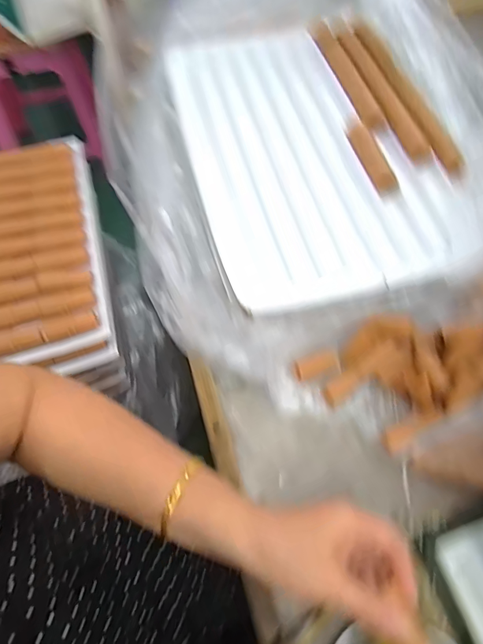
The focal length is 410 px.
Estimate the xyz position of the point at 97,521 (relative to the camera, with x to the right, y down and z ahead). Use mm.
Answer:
(-149, 206, 422)

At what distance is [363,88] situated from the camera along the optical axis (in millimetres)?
500

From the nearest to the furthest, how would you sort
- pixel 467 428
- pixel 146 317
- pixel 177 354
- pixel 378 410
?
pixel 467 428 < pixel 378 410 < pixel 146 317 < pixel 177 354

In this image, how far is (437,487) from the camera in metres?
0.397

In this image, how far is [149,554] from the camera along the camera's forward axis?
0.434 m

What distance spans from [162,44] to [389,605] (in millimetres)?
701

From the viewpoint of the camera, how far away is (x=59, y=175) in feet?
1.758

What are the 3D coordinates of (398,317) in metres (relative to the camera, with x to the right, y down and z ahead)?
(0.164, -0.005, 0.425)

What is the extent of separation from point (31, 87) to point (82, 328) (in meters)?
1.475

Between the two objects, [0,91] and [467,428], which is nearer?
[467,428]

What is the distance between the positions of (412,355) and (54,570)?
373mm

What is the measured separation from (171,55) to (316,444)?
22.53 inches

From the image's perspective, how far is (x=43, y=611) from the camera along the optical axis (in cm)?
28.5

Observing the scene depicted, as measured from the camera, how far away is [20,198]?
518 mm

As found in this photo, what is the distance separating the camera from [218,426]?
40.9 cm

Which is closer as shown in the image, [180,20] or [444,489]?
[444,489]

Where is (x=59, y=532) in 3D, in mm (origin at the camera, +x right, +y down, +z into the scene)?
(-171, 198, 385)

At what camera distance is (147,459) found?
0.990 feet

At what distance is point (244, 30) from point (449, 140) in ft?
1.143

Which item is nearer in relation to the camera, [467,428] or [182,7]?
[467,428]

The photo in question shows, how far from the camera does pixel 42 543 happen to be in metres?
0.332

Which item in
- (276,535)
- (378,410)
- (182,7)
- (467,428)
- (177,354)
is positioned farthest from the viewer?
(177,354)

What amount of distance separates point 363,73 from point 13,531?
598 mm
